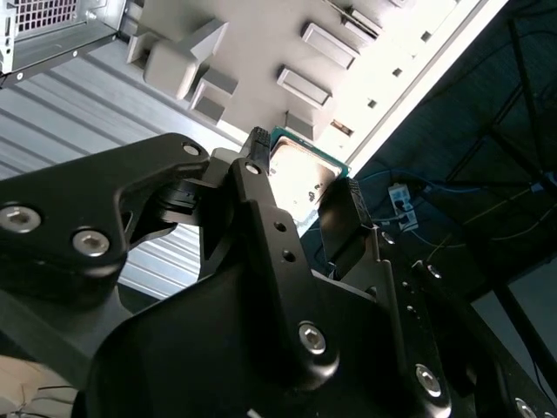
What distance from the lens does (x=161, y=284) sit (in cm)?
57.3

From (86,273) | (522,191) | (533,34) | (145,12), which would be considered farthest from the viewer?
(522,191)

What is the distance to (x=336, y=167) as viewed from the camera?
148 millimetres

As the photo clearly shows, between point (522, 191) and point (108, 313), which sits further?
point (522, 191)

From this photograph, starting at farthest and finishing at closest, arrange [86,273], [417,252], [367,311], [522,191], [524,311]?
1. [417,252]
2. [522,191]
3. [524,311]
4. [367,311]
5. [86,273]

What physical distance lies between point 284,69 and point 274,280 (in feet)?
1.03

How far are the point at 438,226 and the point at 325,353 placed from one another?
1568 mm

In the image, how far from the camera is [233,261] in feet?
0.30

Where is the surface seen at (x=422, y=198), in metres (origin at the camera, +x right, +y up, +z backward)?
(0.582, 0.036, -1.377)

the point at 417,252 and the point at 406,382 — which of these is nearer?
the point at 406,382

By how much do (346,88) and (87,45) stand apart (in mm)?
245

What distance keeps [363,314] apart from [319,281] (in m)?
0.01

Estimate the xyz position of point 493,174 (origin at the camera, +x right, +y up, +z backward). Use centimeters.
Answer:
(83.2, 12.5, -131.2)

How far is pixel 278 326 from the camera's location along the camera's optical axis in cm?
6.5

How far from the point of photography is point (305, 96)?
35.5 centimetres

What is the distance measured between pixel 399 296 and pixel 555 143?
1545 millimetres

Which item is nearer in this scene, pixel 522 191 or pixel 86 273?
pixel 86 273

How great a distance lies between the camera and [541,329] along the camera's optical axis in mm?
1149

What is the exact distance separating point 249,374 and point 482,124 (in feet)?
4.62

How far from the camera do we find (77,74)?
374 mm

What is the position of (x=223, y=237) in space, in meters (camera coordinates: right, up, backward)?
(-0.016, -0.009, -0.101)

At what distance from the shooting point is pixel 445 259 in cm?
157.6

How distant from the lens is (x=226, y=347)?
0.07 m
